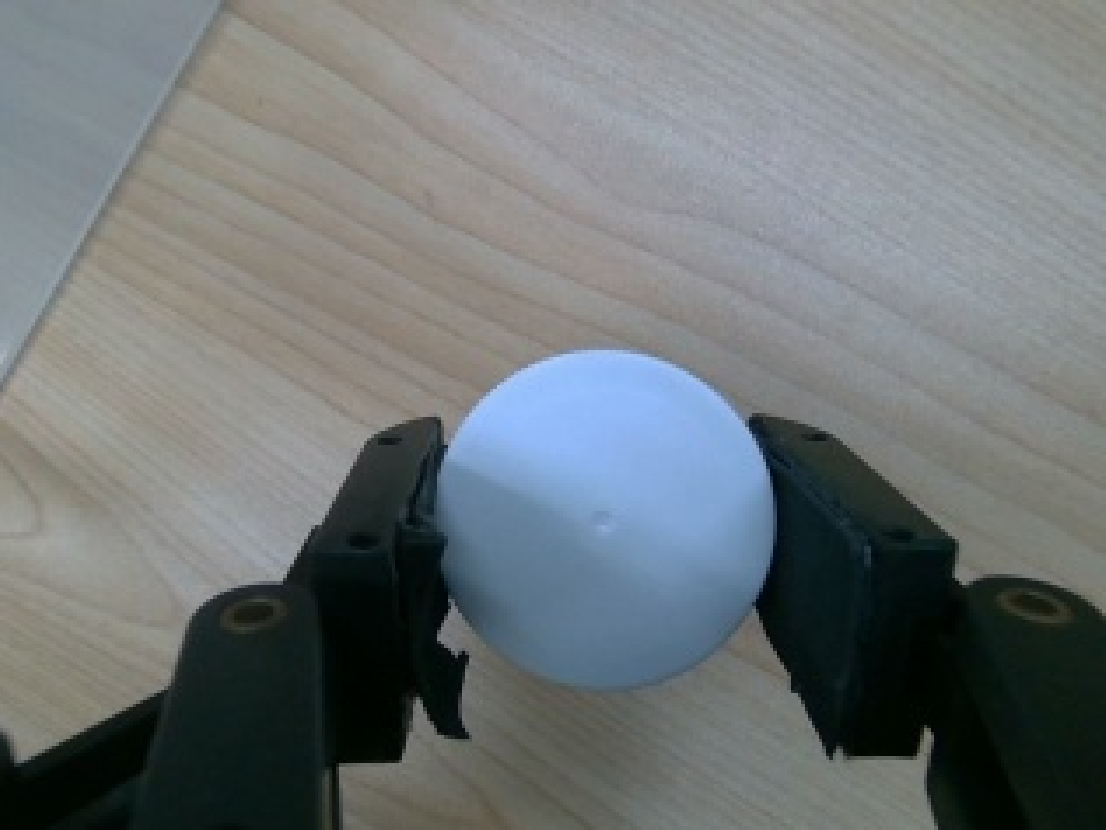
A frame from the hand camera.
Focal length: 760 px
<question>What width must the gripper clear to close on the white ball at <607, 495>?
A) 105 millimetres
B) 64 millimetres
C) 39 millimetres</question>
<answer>C</answer>
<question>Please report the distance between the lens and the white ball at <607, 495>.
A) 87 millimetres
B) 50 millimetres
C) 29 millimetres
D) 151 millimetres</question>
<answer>A</answer>
